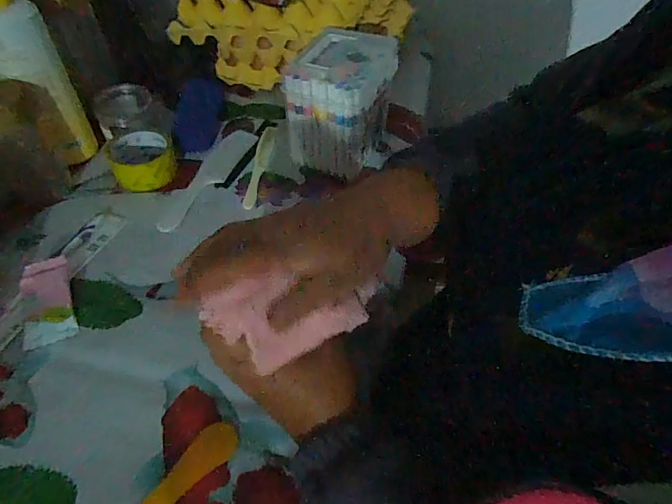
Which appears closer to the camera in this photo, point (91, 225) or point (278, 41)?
point (91, 225)

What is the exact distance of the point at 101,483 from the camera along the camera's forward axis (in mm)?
340

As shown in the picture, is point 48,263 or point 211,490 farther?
point 48,263

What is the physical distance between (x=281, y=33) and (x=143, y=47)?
0.234 meters

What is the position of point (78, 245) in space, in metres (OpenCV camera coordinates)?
(-0.320, -0.008, 0.494)

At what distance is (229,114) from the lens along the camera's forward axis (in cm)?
69.7

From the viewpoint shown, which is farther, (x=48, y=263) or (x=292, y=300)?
(x=48, y=263)

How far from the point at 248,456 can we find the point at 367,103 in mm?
415

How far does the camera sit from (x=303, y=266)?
0.905 feet

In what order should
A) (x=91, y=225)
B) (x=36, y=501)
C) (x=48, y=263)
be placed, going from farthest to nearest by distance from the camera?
(x=91, y=225), (x=48, y=263), (x=36, y=501)

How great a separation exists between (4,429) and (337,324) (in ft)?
1.104

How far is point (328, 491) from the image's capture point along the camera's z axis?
285 millimetres

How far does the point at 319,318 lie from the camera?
0.897 feet

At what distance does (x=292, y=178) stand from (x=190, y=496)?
42.5 cm

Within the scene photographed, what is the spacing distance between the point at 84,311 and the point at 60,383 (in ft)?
0.256

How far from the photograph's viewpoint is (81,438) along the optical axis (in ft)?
1.191

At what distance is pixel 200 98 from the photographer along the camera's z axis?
70.3cm

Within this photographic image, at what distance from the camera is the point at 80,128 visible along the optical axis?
0.558 meters

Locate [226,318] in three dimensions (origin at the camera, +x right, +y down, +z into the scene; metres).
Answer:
(-0.071, 0.043, 0.261)

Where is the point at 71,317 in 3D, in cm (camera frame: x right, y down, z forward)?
(-28.7, 7.1, 43.1)

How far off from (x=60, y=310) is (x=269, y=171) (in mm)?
325

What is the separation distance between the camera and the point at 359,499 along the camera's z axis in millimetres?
276

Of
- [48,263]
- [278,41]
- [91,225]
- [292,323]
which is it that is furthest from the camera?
[278,41]
